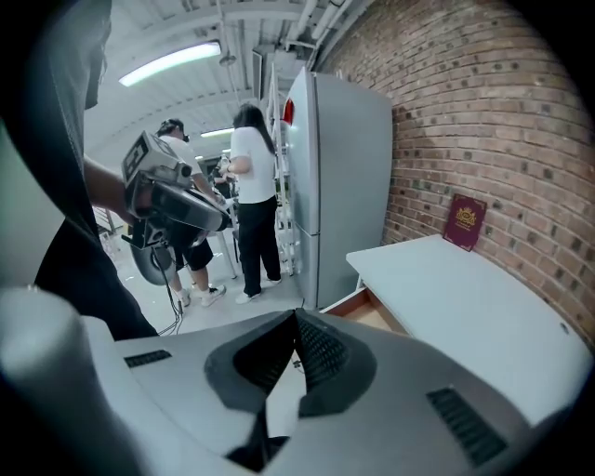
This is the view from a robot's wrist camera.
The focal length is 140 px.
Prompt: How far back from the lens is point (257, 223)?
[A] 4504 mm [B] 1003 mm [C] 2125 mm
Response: B

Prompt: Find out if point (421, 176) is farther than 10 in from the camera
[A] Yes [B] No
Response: A

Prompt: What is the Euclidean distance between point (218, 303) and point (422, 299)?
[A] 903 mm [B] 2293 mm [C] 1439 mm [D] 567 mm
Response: C

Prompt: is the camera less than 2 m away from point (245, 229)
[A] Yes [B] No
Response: A

